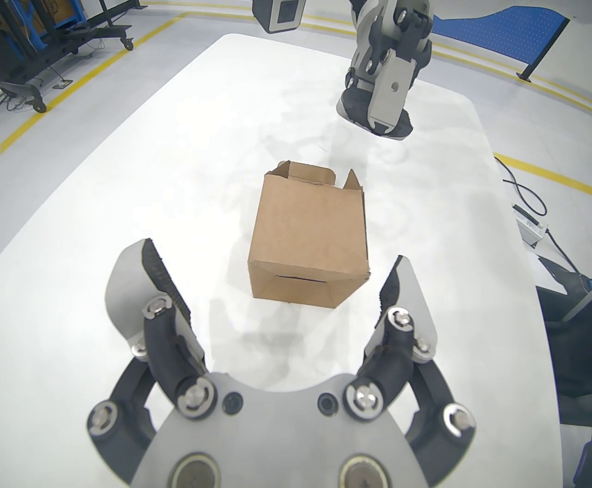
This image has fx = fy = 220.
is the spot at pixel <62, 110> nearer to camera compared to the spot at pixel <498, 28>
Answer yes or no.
yes
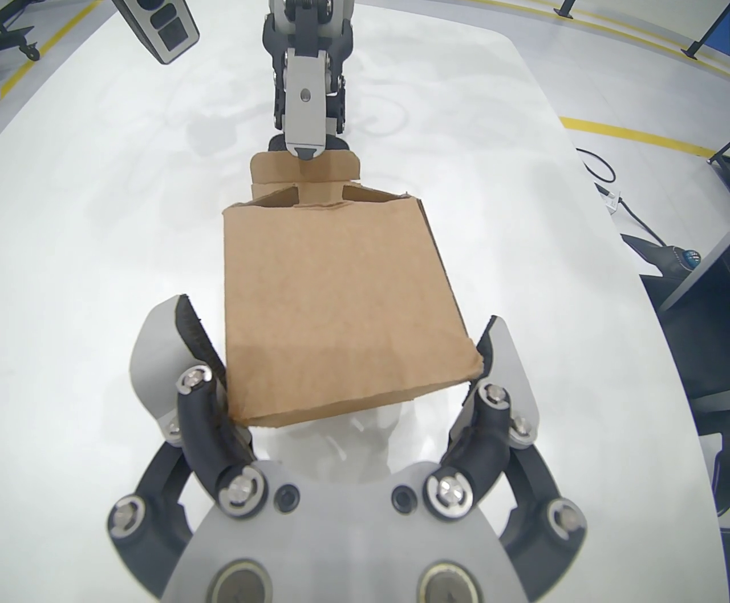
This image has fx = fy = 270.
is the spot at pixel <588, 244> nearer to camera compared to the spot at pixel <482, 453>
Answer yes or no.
no
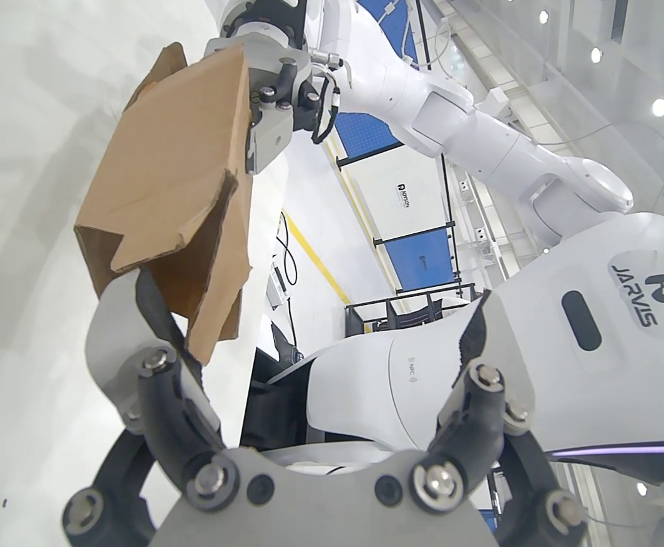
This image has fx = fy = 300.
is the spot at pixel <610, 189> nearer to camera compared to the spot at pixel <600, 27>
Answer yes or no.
yes
